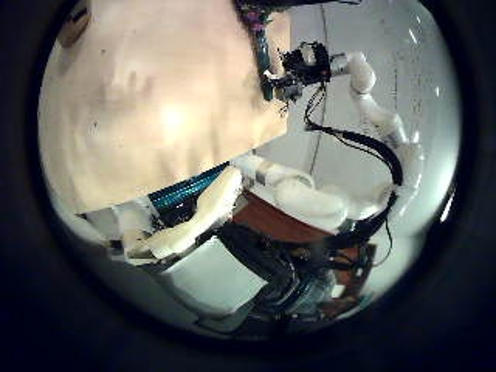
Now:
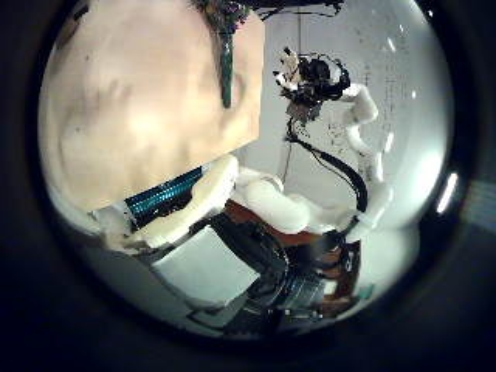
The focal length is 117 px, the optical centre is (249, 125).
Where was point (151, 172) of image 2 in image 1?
[175, 167]
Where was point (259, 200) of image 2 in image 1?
[291, 200]
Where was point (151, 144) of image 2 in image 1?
[174, 139]
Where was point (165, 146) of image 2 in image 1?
[191, 140]
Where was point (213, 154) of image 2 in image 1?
[242, 147]
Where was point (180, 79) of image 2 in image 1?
[205, 70]
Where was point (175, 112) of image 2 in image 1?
[202, 104]
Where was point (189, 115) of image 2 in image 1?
[216, 107]
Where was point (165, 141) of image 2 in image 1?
[191, 135]
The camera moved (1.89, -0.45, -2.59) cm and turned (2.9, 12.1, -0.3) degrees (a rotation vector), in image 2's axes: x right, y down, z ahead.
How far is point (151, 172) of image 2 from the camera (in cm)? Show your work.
Same point in image 1: (175, 167)
Lens distortion: too large to triangulate
Estimated depth: about 22.7 cm
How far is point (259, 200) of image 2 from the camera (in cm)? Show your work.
Same point in image 1: (291, 200)
Lens distortion: too large to triangulate
Estimated depth: about 25.0 cm
